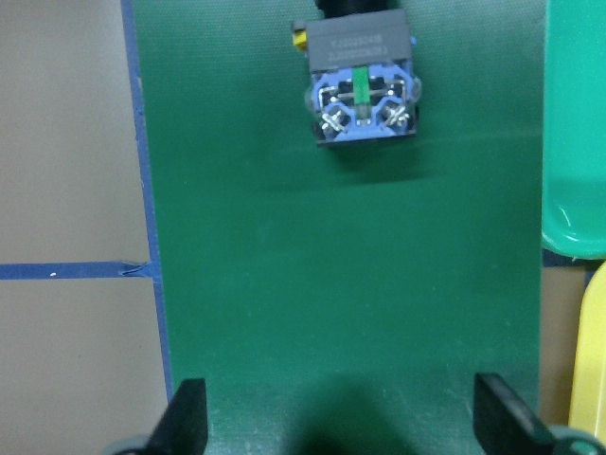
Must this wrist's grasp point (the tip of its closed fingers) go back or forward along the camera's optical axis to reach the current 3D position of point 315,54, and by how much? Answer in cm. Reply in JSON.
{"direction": "back", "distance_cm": 2.6}

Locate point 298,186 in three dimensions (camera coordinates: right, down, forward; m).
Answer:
(-0.002, -0.016, 0.167)

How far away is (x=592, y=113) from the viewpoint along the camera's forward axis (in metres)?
0.215

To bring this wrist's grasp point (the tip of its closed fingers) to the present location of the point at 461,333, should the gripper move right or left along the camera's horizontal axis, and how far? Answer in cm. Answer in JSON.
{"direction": "right", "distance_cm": 4.9}

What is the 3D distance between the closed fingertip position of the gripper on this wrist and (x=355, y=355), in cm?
1.9

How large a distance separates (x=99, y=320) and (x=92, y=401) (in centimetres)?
5.4

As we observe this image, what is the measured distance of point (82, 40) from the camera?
240 millimetres

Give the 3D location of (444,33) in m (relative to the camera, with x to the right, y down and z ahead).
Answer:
(0.049, -0.068, 0.153)

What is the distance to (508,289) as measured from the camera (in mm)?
165

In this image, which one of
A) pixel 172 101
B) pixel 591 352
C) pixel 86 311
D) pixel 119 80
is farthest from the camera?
pixel 86 311

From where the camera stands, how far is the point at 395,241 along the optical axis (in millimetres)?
167

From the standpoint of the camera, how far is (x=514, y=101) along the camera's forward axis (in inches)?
6.07

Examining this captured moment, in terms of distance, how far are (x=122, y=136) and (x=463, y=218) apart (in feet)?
0.612

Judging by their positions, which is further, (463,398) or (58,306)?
(58,306)

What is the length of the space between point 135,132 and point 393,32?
16.6cm

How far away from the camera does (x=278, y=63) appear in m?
0.161

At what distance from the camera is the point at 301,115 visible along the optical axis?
0.535ft

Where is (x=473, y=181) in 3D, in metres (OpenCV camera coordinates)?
(0.061, -0.017, 0.160)

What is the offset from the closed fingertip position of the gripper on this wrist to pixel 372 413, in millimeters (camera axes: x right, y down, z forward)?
(16, 18, 19)

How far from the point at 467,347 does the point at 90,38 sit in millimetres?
244

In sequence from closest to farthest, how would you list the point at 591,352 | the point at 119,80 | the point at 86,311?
the point at 591,352
the point at 119,80
the point at 86,311

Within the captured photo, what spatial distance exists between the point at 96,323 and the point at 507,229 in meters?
0.233

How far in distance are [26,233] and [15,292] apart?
38 mm

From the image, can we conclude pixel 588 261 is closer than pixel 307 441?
No

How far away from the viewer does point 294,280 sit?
0.173 metres

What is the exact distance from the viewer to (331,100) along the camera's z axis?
0.138 m
